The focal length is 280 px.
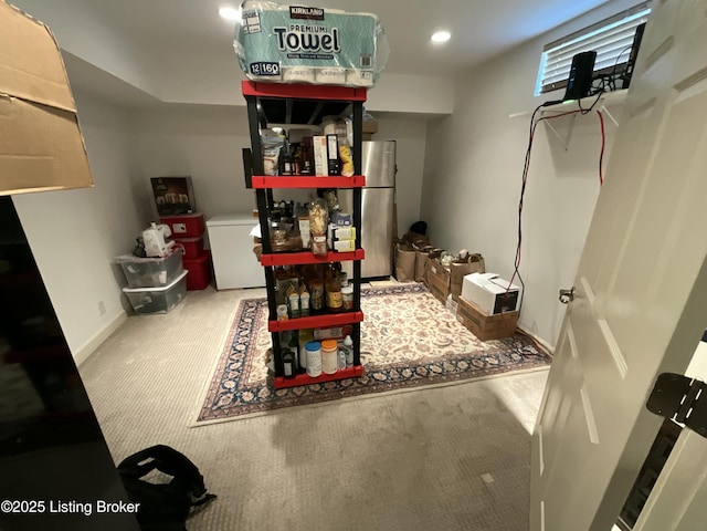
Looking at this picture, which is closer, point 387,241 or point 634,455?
point 634,455

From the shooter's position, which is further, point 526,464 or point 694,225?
point 526,464

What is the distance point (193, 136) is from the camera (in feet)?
10.8

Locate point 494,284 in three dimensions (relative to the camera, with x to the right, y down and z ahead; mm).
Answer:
(1229, 169, 2447)

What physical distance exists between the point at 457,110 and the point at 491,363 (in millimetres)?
2752

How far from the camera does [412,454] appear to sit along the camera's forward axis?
146 cm

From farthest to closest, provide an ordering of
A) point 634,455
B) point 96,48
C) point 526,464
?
point 96,48 > point 526,464 > point 634,455

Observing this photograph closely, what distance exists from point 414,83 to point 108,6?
8.72ft

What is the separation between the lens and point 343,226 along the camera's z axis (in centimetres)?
163

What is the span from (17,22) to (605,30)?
106 inches

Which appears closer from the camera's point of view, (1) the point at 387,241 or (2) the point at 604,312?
(2) the point at 604,312

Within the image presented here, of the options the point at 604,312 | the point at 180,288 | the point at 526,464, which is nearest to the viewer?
the point at 604,312

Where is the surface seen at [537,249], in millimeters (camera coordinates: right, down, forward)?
(1507, -131, 2299)

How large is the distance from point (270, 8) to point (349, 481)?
6.99 feet

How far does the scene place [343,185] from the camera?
1.52m

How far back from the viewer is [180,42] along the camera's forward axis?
235 centimetres

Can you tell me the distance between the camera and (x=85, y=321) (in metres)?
2.21

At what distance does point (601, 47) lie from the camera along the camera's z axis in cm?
178

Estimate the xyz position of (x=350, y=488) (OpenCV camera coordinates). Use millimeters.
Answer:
(-13, 1037, 1307)

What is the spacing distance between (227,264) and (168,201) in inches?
36.5

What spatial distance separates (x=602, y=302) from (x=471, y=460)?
3.58 feet

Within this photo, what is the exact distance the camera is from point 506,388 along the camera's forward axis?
1.89m

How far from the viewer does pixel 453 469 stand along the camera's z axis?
54.6 inches
